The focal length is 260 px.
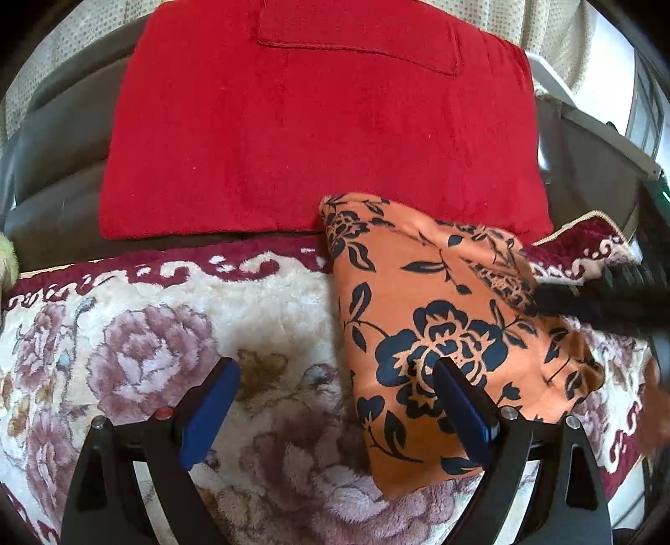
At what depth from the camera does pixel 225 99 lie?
0.906 feet

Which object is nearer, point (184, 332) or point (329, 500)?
point (329, 500)

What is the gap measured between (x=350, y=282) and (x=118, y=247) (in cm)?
35.2

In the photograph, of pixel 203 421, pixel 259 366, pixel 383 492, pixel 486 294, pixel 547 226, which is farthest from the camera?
pixel 547 226

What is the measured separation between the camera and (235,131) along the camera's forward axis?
294 mm

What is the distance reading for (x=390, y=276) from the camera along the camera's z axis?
17.1cm

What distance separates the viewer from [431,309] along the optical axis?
15.0cm

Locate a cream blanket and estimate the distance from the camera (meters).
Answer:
(168, 336), 0.189 meters

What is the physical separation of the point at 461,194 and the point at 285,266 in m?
0.304

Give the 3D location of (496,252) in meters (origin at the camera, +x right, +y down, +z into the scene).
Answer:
(0.177, -0.040, 0.240)

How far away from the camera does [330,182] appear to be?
1.093 feet

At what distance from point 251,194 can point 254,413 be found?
274 millimetres

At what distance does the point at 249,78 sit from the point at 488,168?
0.428m

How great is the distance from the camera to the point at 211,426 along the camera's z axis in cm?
7.6

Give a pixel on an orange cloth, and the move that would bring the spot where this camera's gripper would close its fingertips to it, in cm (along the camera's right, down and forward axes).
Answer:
(440,319), offset (6.4, -1.6, 1.5)

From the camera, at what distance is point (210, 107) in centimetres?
27.3

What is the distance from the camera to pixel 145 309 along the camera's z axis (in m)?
0.200

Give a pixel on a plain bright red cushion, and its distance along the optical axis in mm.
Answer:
[314, 126], 314 mm

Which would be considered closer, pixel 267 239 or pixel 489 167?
pixel 267 239

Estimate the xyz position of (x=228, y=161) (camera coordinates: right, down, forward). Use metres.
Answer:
(-0.146, -0.175, 0.301)
